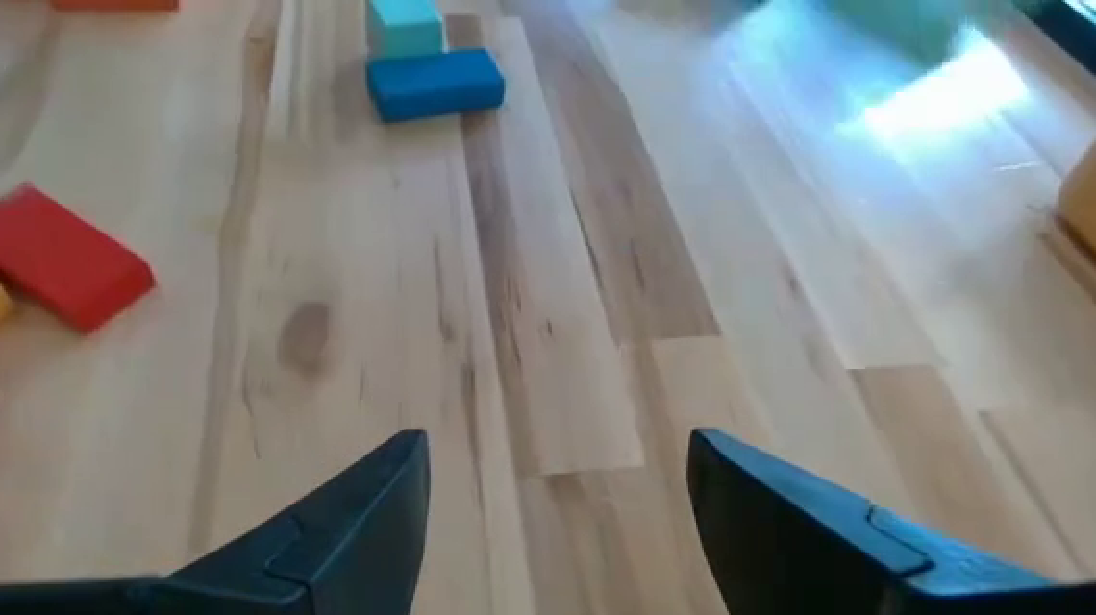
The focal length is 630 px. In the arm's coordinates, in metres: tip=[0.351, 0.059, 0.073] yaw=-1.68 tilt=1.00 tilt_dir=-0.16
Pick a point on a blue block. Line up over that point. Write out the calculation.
Blue block: pixel (450, 83)
Where the gripper would land: (522, 592)
Error right in the image ≈ -0.032 m
Error up in the image ≈ 0.219 m
Image right, in the arm's axes = (cos(yaw), sin(yaw)) = (cos(-1.68), sin(-1.68)) = (-0.109, -0.994)
Image up, in the arm's axes = (-sin(yaw), cos(yaw)) = (0.994, -0.109)
Move = error right × image right + error up × image up = -0.032 × (-0.109, -0.994) + 0.219 × (0.994, -0.109) = (0.221, 0.008) m
New position = tip + move = (0.351, 0.059) + (0.221, 0.008) = (0.572, 0.067) m
Distance to move = √(0.221² + 0.008²) = 0.221 m
Lined up before moving (within 0.02 m)? 0.221 ≥ 0.02, so no
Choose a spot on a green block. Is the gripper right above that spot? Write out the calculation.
Green block: pixel (422, 31)
Where the gripper would land: (522, 592)
Error right in the image ≈ -0.047 m
Error up in the image ≈ 0.240 m
Image right, in the arm's axes = (cos(yaw), sin(yaw)) = (cos(-1.68), sin(-1.68)) = (-0.109, -0.994)
Image up, in the arm's axes = (-sin(yaw), cos(yaw)) = (0.994, -0.109)
Move = error right × image right + error up × image up = -0.047 × (-0.109, -0.994) + 0.240 × (0.994, -0.109) = (0.244, 0.021) m
New position = tip + move = (0.351, 0.059) + (0.244, 0.021) = (0.595, 0.080) m
Distance to move = √(0.244² + 0.021²) = 0.245 m
Lined up (within 0.02 m)? 0.245 ≥ 0.02, so no
